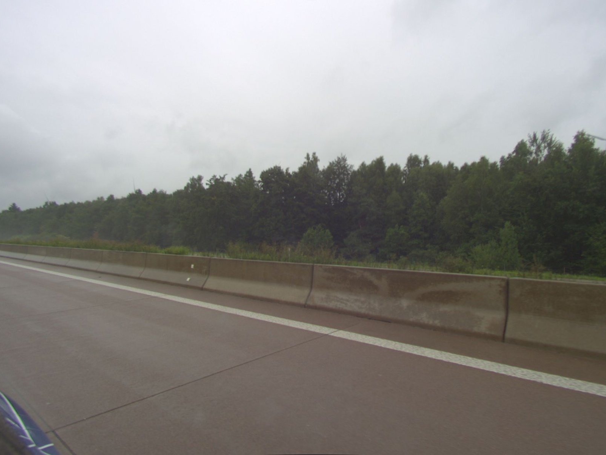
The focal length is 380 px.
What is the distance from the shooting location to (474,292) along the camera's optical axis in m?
5.26

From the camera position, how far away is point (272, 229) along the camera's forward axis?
73.7 metres

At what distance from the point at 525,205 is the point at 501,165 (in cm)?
1609

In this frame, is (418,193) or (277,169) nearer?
(418,193)

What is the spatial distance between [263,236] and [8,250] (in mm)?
52765

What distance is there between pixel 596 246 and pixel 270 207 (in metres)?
52.1

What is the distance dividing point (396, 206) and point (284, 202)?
22120 millimetres

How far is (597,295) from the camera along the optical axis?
4.35 m

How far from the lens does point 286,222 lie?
7492 cm

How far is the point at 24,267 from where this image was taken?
17.6m

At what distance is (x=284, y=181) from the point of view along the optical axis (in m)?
76.6

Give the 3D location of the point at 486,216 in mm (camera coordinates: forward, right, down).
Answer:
(51425, 25318, -1428)

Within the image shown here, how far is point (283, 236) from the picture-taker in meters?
74.6

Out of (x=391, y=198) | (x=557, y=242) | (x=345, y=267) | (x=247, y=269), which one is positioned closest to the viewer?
(x=345, y=267)

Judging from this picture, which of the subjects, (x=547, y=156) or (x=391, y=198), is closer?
(x=547, y=156)

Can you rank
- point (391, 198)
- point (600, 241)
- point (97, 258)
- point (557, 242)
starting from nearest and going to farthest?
point (97, 258)
point (600, 241)
point (557, 242)
point (391, 198)

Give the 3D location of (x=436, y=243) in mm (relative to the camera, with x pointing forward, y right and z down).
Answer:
(63630, 22855, 2644)

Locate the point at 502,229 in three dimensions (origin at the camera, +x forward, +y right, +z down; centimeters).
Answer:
(4891, 2628, 28)

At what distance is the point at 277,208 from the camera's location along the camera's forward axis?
7568 centimetres

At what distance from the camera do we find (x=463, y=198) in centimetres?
5742

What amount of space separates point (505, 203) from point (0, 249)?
5281cm

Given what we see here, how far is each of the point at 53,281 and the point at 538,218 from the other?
5065 centimetres

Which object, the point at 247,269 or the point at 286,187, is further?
the point at 286,187
